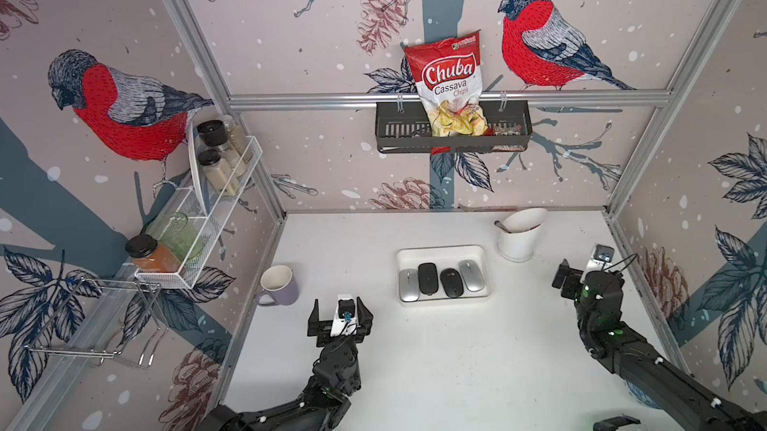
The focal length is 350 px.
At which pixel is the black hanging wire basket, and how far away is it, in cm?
(402, 127), 95.0 cm
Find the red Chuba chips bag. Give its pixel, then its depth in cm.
(454, 108), 86.7 cm
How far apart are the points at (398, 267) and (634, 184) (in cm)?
82.1
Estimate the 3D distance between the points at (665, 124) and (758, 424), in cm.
83.7
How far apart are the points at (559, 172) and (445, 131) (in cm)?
51.2
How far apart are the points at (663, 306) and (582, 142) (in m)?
0.548
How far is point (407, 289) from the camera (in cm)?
100.6
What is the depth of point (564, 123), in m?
1.053
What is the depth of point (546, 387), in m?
0.850
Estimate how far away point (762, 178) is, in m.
0.710
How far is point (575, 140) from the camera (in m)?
1.098
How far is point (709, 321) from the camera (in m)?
0.856
